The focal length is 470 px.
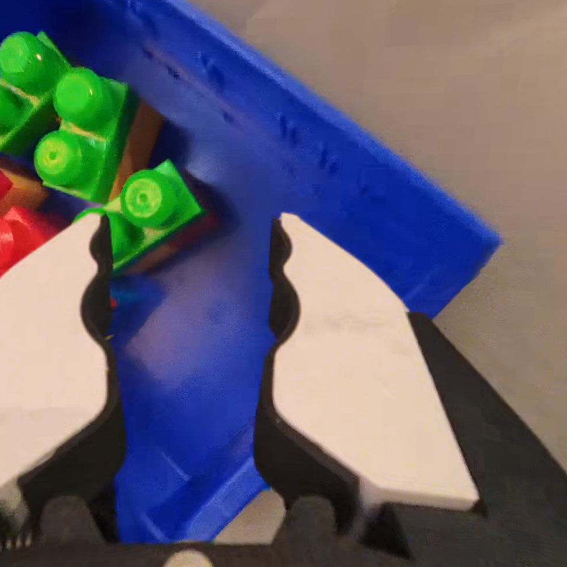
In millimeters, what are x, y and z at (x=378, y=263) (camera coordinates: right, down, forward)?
(48, -13, 271)

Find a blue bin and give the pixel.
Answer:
[238,73]

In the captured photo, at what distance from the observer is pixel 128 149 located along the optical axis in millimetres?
247

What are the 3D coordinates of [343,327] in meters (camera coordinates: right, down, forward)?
(0.010, 0.008, 0.092)

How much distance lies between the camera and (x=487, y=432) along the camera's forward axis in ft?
0.255

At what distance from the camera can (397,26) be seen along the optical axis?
0.880 feet

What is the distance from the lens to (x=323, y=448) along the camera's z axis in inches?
2.76

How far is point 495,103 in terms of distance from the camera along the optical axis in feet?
0.875

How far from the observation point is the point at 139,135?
9.96 inches

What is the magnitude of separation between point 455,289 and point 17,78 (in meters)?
0.230

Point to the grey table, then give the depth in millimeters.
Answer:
(540, 182), 267 millimeters

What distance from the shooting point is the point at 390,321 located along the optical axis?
0.312ft

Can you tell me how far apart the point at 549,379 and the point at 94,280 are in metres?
0.250

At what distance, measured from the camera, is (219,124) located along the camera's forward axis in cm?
27.5
